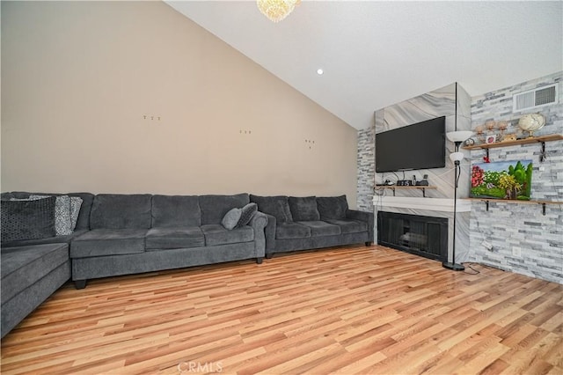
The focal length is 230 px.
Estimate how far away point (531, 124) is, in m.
2.69
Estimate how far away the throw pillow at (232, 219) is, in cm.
315.6
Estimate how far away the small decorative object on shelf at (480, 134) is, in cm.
327.3
